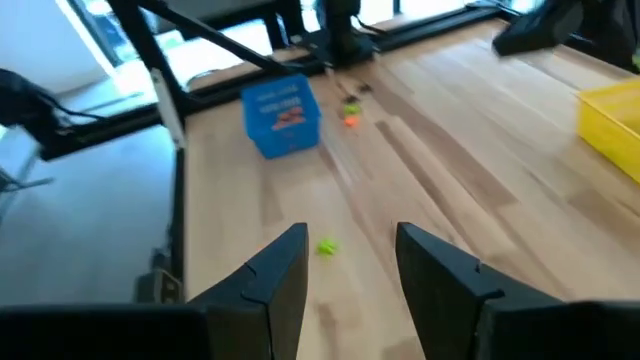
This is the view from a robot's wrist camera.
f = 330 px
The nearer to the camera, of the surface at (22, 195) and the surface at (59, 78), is the surface at (22, 195).
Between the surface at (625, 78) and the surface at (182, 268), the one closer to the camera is the surface at (182, 268).
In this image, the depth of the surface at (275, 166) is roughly 20 inches.
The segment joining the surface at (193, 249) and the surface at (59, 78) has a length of 146 inches.
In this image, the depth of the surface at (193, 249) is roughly 16 inches.
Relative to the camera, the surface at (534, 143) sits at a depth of 17 inches.
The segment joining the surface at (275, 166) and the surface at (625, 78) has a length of 22 inches.
